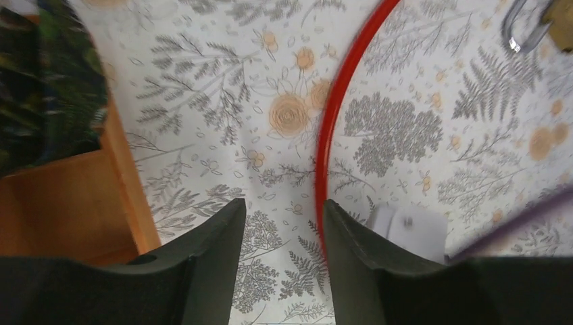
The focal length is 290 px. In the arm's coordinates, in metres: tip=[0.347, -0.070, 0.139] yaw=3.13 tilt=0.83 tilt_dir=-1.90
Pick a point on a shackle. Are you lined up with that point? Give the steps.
Shackle: pixel (521, 28)
Where the gripper would land if lowered vertically: (239, 172)
Offset right in the picture ~ 0.349 m
Offset up in the picture ~ 0.170 m
Picture right, in the arm's axes = (cos(yaw), sin(yaw)) = (cos(3.13), sin(3.13)) = (-1.000, 0.012)
Picture up, in the arm's axes = (-sin(yaw), cos(yaw)) = (-0.012, -1.000)
Move = offset right * picture right + offset up * picture up = 0.349 * (-1.000, 0.012) + 0.170 * (-0.012, -1.000) = (-0.351, -0.166) m
New position = tip + move = (0.347, -0.070) + (-0.351, -0.166) = (-0.004, -0.236) m
Distance to move = sqrt((-0.351)**2 + (-0.166)**2) = 0.388 m
Lined up (within 0.02 m)? 0.388 >= 0.02, so no
